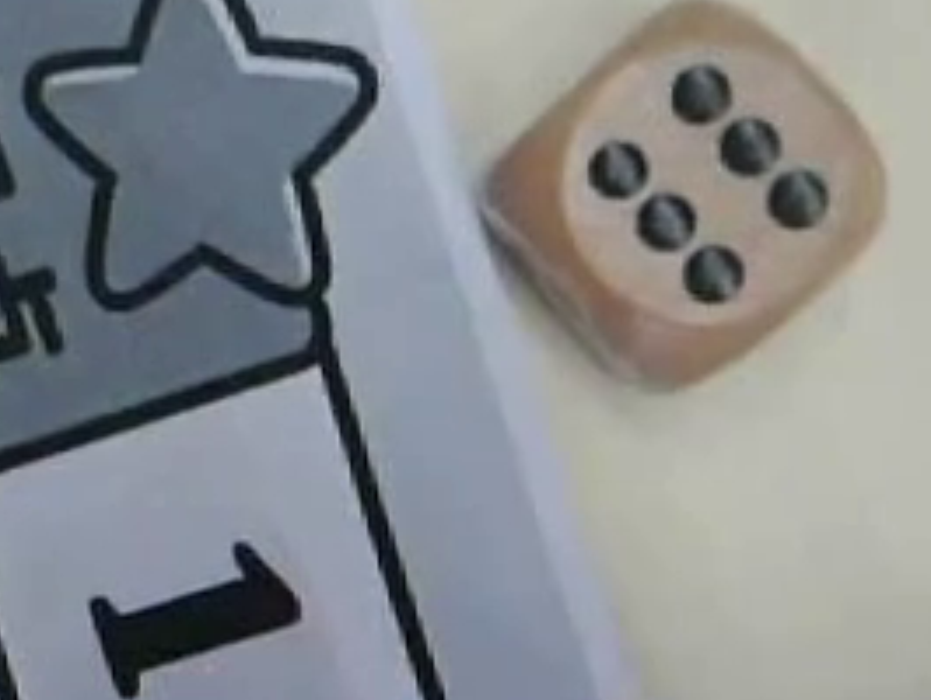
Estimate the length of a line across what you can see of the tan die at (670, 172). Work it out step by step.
Actual size: about 2.9 cm
Endpoints: (585, 74), (791, 312)
Apparent size = sqrt((791 - 585)^2 + (312 - 74)^2) = 315 px
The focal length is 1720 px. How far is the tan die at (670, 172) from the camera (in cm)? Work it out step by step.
Distance = focal length * actual size / apparent size = 1720 * 2.9 / 315 = 15.8 cm
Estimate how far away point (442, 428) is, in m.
0.19
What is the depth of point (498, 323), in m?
0.19
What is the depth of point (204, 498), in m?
0.19
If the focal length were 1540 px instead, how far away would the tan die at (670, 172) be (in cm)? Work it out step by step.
Distance = focal length * actual size / apparent size = 1540 * 2.9 / 315 = 14.2 cm
